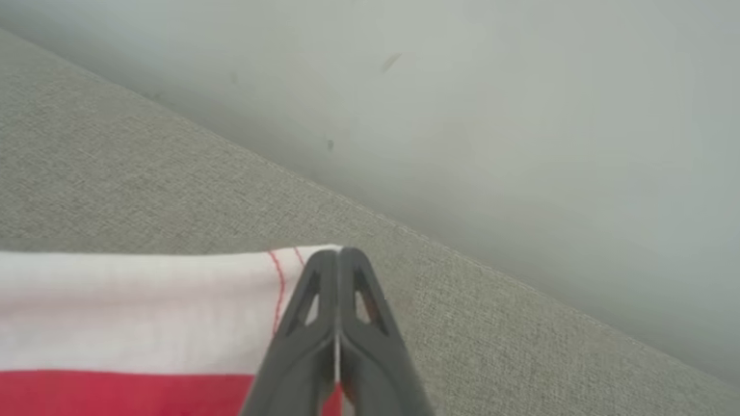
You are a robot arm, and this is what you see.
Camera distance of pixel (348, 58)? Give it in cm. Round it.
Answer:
32
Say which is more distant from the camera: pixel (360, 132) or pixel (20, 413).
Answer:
pixel (360, 132)
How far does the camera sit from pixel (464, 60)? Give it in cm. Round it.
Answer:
29
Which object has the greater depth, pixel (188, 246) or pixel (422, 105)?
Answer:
pixel (422, 105)
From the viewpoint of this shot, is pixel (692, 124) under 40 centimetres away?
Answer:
yes
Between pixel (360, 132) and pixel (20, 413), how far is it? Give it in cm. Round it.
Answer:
27
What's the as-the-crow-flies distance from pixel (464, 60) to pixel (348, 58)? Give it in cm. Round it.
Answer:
8
